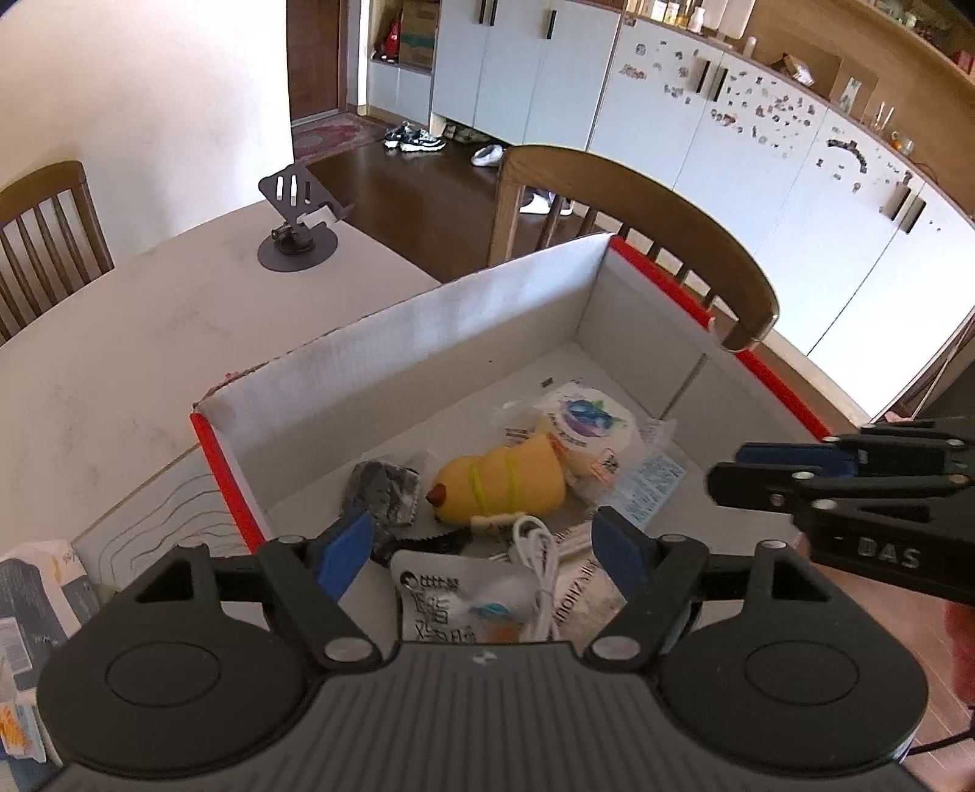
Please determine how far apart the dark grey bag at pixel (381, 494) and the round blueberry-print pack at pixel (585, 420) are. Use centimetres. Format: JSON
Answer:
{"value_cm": 12.6}
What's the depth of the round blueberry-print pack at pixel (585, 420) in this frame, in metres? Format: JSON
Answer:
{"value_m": 0.268}
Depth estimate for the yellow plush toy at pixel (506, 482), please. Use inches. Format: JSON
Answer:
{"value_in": 9.5}
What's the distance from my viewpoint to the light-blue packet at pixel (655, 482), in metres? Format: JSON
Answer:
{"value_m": 0.270}
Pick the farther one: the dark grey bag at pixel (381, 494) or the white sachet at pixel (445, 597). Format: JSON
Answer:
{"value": "dark grey bag"}
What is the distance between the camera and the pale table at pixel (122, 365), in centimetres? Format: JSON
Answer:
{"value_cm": 30.3}
